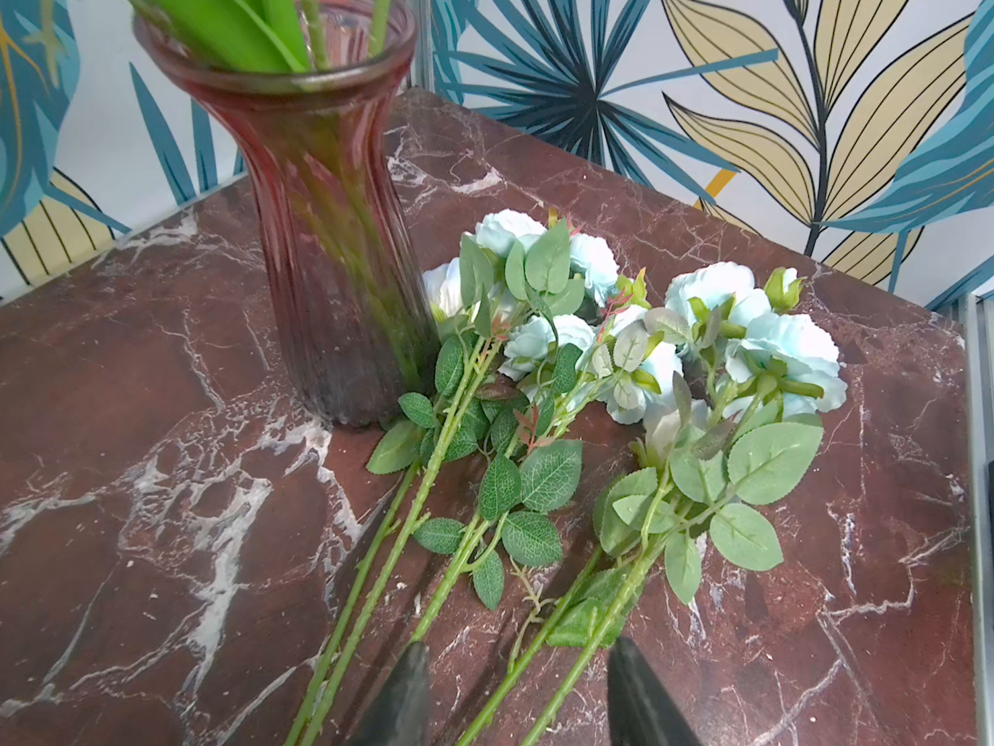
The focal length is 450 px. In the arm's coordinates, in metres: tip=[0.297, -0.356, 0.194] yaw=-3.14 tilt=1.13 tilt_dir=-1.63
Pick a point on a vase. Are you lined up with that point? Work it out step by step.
Vase: pixel (328, 241)
Spot straight below the gripper: (480, 722)
Offset right in the picture ≈ -0.093 m
Offset up in the picture ≈ 0.184 m
Picture right, in the arm's axes = (cos(yaw), sin(yaw)) = (cos(-3.14), sin(-3.14)) = (-1.000, -0.002)
Picture up, in the arm's axes = (-sin(yaw), cos(yaw)) = (0.002, -1.000)
Move = offset right × picture right + offset up × picture up = -0.093 × (-1.000, -0.002) + 0.184 × (0.002, -1.000) = (0.093, -0.184) m
New position = tip + move = (0.297, -0.356) + (0.093, -0.184) = (0.390, -0.540) m
Length of the move = √(0.093² + (-0.184)²) = 0.206 m
Lined up (within 0.02 m)? 0.206 ≥ 0.02, so no
